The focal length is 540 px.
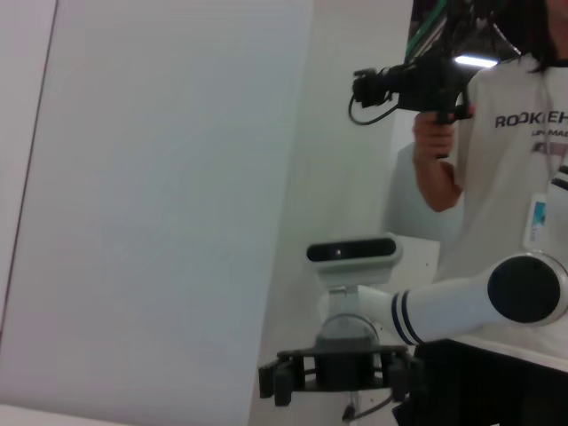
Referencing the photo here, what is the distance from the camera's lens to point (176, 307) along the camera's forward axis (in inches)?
33.41

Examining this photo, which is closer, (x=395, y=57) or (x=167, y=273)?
(x=167, y=273)

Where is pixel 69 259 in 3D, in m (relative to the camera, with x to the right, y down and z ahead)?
(-0.322, 0.068, 0.841)

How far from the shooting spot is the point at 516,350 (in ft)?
3.215

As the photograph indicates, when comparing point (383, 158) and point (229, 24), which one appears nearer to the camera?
point (229, 24)

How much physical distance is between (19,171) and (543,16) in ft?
3.262

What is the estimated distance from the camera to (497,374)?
3.303 feet

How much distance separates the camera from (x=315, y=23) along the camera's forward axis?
1.874m

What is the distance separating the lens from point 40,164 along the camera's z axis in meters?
0.848

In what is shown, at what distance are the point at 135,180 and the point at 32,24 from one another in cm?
27.0

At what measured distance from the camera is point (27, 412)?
0.790m

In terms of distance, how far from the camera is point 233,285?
0.859m

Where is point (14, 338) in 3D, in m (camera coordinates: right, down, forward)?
(-0.397, 0.186, 0.823)

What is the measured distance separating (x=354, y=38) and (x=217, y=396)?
4.628 ft

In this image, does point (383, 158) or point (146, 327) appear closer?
point (146, 327)

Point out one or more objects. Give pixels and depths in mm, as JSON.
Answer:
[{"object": "white shirt", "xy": [524, 185], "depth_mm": 1048}]

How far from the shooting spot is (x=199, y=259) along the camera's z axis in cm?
85.8

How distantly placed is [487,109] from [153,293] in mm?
773
